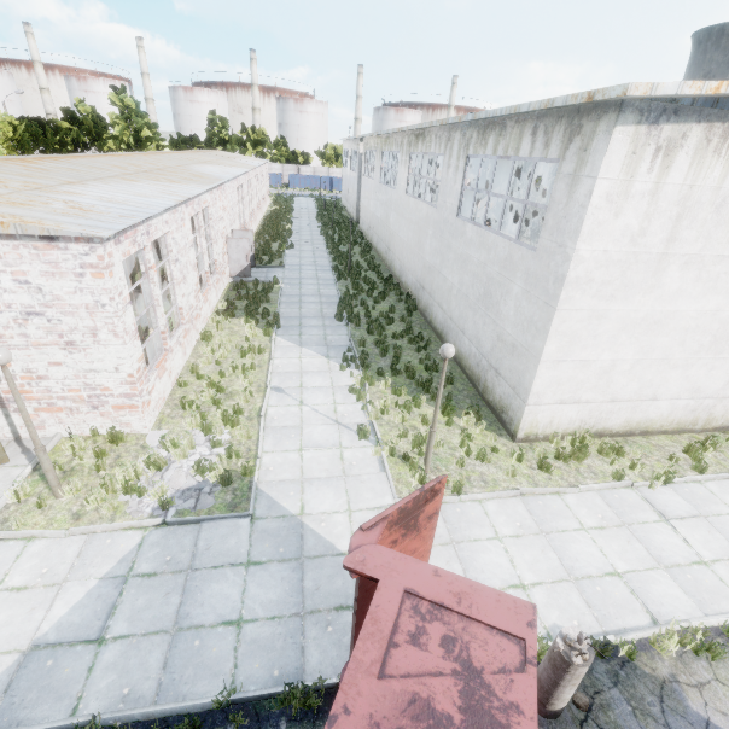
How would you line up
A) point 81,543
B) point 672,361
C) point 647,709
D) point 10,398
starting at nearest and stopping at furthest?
1. point 647,709
2. point 81,543
3. point 10,398
4. point 672,361

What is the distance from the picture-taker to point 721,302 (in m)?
9.35

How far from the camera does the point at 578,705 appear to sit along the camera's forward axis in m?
5.51

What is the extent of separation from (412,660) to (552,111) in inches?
421

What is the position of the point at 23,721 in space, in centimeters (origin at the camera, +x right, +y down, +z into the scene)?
(-443, 463, 517)

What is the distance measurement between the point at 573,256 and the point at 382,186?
21969 mm

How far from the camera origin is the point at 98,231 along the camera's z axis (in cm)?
779

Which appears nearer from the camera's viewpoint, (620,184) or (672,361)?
(620,184)

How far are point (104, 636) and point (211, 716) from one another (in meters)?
2.16

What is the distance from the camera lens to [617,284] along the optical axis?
8.67 metres

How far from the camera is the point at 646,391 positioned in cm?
1045

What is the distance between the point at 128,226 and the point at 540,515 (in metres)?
11.1

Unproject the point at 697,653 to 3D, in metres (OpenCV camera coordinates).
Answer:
(5.39, 4.68, 6.22)

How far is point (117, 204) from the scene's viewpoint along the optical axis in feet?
33.6

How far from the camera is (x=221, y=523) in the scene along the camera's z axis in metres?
7.83

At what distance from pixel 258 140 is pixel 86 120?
36945mm

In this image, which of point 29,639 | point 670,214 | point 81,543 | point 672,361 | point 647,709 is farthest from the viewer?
point 672,361

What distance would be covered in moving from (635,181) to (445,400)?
7000mm

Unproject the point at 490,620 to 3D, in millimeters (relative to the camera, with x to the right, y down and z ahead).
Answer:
(1149, 2328, 3519)

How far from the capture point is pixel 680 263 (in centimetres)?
864

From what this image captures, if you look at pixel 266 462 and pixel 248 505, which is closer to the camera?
pixel 248 505

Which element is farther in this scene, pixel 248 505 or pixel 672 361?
pixel 672 361

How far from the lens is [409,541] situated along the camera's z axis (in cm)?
524
